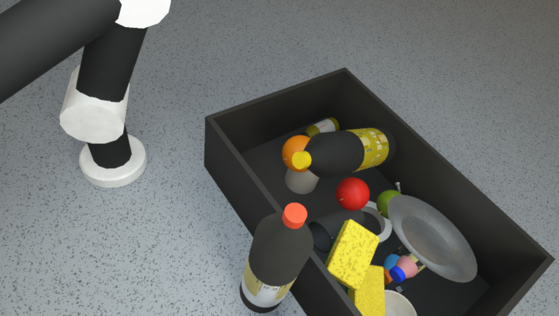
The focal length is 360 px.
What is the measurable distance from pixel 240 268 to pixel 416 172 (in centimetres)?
46.0

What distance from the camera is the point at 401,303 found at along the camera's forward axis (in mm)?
711

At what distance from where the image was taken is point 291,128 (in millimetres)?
961

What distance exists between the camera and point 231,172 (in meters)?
0.73

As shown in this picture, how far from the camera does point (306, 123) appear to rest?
0.99 metres

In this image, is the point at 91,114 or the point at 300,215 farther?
the point at 91,114

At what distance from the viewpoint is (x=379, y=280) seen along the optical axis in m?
0.67

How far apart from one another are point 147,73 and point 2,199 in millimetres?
476

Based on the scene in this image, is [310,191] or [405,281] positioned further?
[310,191]

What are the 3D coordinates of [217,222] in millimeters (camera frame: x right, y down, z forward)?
(-133, 139, 773)

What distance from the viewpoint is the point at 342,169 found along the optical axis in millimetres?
653

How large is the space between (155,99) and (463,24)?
1353 mm

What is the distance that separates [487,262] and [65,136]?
99.4 centimetres

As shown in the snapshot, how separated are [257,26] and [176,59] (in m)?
0.34

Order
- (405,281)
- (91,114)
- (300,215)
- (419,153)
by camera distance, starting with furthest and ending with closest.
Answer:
1. (419,153)
2. (405,281)
3. (91,114)
4. (300,215)

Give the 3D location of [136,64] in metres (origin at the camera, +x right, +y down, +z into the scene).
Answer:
(-0.411, -0.269, 1.029)

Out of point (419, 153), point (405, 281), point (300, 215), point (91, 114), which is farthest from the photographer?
point (419, 153)

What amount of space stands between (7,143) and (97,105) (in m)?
0.36

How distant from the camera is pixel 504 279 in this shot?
75.5cm

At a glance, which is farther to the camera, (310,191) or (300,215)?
(310,191)

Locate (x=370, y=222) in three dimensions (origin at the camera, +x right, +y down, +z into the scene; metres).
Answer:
(0.213, 0.151, 0.840)

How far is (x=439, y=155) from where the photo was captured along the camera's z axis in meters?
0.78

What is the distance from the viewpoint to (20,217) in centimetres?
70.3
